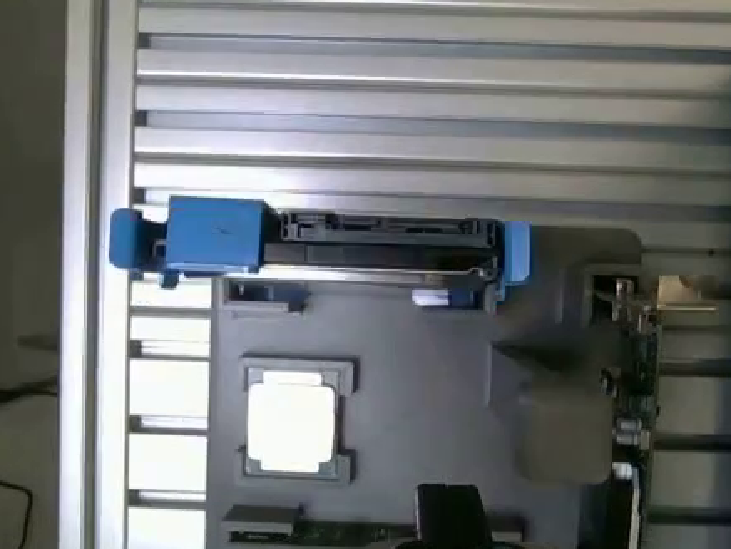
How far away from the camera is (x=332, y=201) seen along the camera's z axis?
34.3cm

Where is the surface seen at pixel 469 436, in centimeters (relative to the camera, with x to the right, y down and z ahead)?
(5.2, 8.1, 32.6)

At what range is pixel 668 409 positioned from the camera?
32.9 centimetres

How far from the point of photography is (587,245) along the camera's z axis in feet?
1.07

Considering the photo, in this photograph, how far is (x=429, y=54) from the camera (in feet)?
1.13

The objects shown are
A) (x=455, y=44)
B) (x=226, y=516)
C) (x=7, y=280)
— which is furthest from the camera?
(x=7, y=280)

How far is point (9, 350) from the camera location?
1.23m

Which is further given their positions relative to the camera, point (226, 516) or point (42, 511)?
point (42, 511)

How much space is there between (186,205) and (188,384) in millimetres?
185

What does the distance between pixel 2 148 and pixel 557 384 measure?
1284 mm

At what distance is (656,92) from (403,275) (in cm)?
22.3

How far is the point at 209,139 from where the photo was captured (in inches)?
13.76

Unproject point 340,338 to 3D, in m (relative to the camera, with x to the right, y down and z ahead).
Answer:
(-0.012, 0.033, 0.332)

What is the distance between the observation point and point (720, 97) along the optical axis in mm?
332

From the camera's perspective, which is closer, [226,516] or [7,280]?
[226,516]

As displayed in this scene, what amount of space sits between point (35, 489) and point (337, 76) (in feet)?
3.92

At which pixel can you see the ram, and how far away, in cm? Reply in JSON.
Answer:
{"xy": [365, 531], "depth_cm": 32.7}

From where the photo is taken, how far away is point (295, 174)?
345 mm
